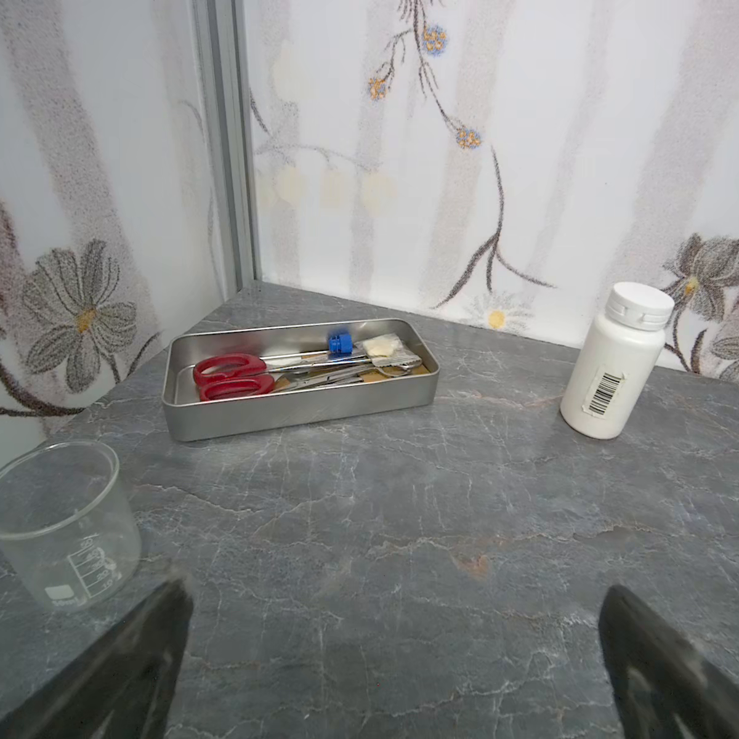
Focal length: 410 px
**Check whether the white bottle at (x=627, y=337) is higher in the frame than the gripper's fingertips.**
yes

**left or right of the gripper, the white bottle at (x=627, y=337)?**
right

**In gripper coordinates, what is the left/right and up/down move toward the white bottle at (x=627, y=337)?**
0.169 metres to the right / 0.027 metres down

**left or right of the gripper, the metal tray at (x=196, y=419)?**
left

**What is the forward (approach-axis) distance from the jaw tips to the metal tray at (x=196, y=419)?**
0.170 metres

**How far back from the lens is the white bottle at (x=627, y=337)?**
0.292 metres

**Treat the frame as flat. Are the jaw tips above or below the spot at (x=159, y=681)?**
above

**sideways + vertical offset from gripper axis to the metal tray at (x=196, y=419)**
0.129 metres to the left / 0.067 metres down

